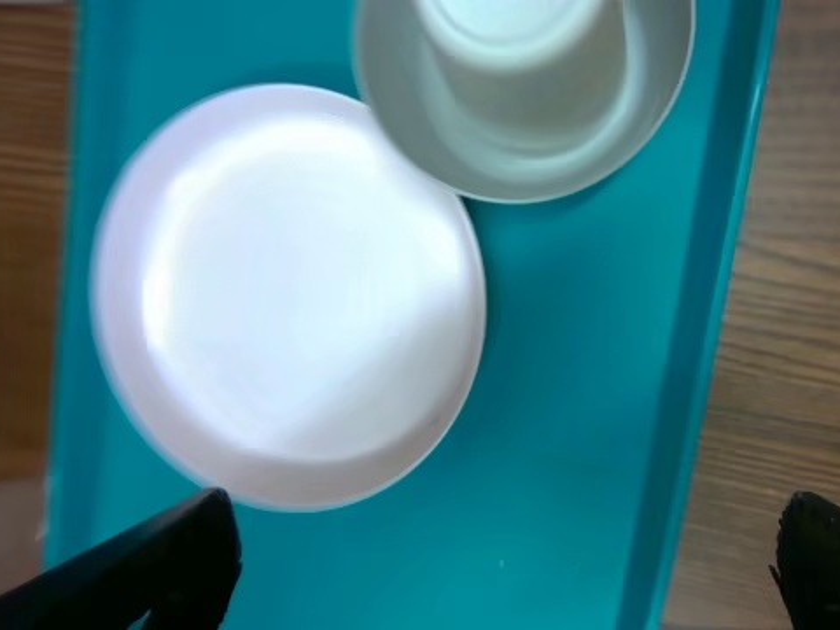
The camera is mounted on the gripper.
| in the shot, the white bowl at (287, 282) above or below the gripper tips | above |
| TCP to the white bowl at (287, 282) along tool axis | 18.1 centimeters |
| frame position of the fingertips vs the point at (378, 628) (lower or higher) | higher |
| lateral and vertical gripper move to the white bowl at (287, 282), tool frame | left 10.6 centimeters and down 2.9 centimeters |
